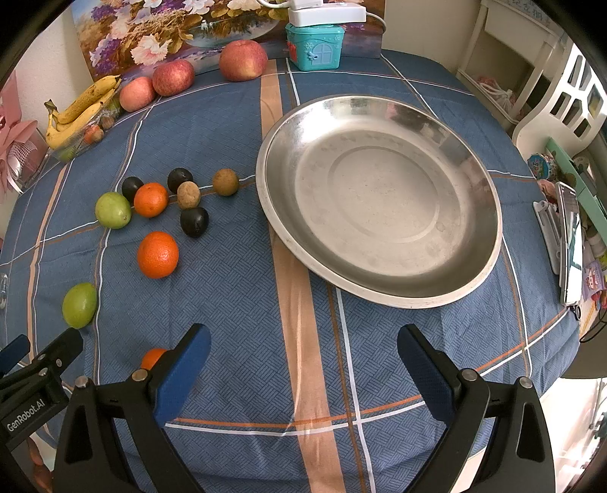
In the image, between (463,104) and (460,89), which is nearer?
(463,104)

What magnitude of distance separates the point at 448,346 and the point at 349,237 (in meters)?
0.122

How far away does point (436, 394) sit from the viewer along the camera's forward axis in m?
0.064

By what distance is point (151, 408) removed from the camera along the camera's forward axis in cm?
4.9

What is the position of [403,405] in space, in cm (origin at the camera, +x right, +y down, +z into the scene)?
(7.6, 10.8, 13.8)

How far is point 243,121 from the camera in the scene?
226 millimetres

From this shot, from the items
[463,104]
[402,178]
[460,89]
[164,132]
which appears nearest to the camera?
[402,178]

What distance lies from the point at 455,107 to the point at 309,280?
371 millimetres

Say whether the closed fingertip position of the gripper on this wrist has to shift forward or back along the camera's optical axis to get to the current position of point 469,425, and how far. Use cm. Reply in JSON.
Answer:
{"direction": "back", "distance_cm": 9.0}

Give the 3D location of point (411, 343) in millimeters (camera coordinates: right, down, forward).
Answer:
(47, 36, 88)

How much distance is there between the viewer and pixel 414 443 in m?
0.125

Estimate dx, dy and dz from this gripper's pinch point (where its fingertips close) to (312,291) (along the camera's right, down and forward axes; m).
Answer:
(0.006, -0.014, 0.040)

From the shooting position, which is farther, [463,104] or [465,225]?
[463,104]

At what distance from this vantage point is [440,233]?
18.4 centimetres

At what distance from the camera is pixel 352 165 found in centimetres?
20.9

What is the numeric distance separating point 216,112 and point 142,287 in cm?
22.4

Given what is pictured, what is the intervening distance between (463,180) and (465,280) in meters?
0.121

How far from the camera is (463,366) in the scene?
0.145 metres

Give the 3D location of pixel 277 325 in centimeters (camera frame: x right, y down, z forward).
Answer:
(-1.8, 4.7, 16.1)

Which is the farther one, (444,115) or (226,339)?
(444,115)

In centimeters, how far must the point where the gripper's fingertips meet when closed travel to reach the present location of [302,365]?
4.3

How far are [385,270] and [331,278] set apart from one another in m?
0.057

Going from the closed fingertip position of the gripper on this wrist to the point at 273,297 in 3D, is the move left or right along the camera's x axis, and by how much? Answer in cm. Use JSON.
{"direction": "left", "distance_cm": 2.3}

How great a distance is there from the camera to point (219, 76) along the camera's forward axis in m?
0.284

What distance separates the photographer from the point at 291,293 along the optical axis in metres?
0.169

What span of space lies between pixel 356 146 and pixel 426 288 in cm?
15.7

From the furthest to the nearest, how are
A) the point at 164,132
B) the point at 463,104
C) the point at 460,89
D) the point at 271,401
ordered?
the point at 460,89
the point at 463,104
the point at 164,132
the point at 271,401
